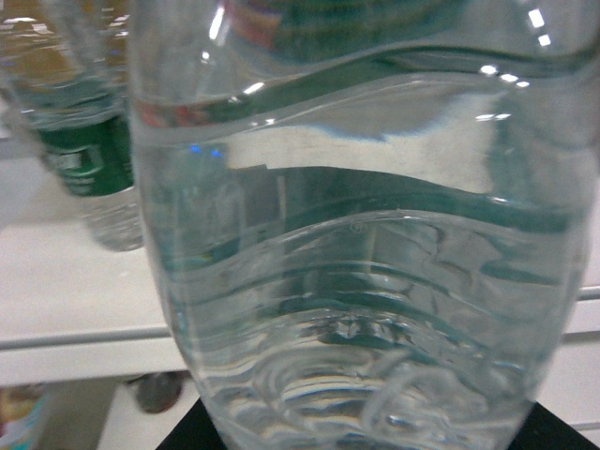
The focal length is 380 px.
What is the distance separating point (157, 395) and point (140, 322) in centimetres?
27.6

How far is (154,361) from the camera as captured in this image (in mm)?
263

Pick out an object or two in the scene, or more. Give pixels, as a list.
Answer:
- clear ribbed water bottle [365,263]
- white shelf [75,281]

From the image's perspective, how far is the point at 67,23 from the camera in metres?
0.224

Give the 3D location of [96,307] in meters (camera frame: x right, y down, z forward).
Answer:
(-0.163, 0.057, 0.287)

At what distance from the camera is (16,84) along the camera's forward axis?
0.226 m

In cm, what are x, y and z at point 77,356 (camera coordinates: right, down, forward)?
(-16.2, 8.7, 26.2)

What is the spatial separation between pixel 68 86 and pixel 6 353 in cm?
18.9

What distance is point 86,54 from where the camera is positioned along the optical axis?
0.751 ft

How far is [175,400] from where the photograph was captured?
0.525 meters

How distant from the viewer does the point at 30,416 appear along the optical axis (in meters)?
0.441

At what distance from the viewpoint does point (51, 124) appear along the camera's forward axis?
0.783 ft

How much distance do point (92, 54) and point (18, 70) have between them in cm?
4.3

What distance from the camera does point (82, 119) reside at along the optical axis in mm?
242
